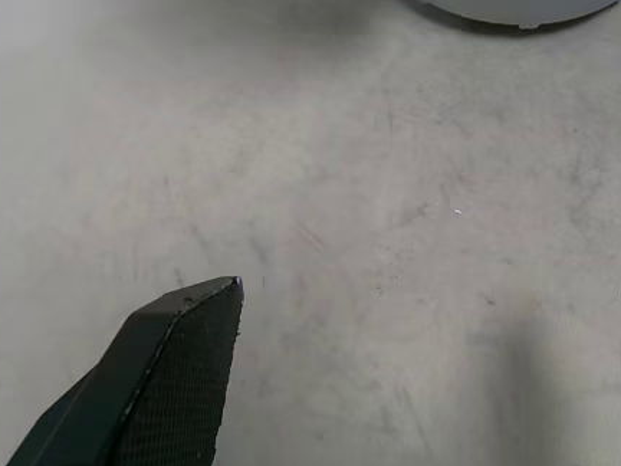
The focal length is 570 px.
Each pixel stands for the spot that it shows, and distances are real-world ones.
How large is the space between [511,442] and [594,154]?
6.4 centimetres

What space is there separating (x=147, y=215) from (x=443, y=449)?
0.259 feet

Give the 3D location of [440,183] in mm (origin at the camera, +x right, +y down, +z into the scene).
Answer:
(28, -11, 121)

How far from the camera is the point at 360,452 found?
0.318 ft

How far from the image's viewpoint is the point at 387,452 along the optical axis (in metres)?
0.097

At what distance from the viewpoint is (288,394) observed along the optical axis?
103 mm

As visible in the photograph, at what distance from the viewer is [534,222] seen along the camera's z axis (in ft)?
0.370

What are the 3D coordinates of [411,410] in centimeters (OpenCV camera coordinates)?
(1.8, 3.2, 10.0)

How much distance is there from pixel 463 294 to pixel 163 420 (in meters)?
0.064

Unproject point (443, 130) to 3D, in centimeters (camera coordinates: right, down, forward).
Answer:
(3.0, -2.3, 12.6)

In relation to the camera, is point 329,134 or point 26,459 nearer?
point 26,459

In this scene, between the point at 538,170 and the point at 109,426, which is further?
the point at 538,170

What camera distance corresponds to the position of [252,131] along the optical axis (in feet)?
0.441

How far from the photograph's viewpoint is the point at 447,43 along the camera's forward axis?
13.6 cm

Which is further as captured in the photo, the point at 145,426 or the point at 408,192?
the point at 408,192

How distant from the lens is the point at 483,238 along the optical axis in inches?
4.48

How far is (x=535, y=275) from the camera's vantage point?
107 mm

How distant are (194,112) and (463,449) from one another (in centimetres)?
9.6

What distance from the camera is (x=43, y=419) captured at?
6.4cm

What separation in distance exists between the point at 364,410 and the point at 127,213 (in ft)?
0.223

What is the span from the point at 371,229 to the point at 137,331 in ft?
0.195
